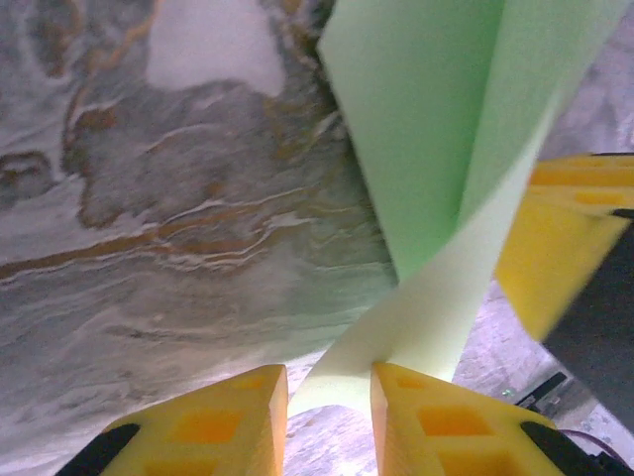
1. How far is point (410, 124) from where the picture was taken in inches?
3.3 inches
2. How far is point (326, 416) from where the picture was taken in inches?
5.7 inches
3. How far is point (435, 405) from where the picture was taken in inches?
2.7 inches
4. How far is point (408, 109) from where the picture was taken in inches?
3.2 inches
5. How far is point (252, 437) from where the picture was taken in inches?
2.3 inches
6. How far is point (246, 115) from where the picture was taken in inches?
2.5 inches
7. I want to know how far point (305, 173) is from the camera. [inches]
3.1 inches
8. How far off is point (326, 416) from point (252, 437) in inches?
3.7 inches
